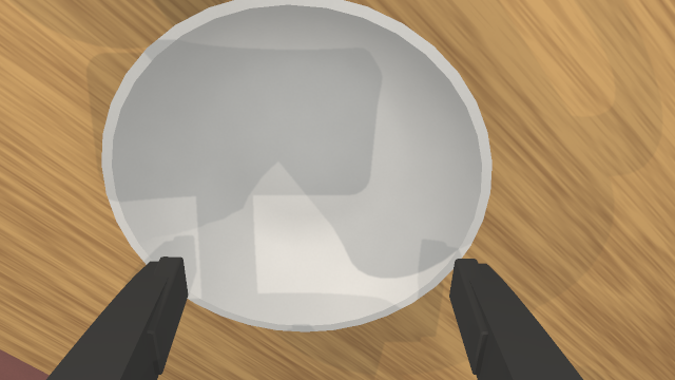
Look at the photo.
the point at [397, 314] offset left or right of the gripper:
3 cm right.
the bowl at pixel [297, 162] fingertip range:
5 cm.
the point at [326, 130] forward distance from tips along the tool axis:
5 cm.
L/R offset from the fingertips to the point at [232, 92]:
3 cm left.
fingers to the point at [232, 92] forward along the gripper's pointing direction:
5 cm.
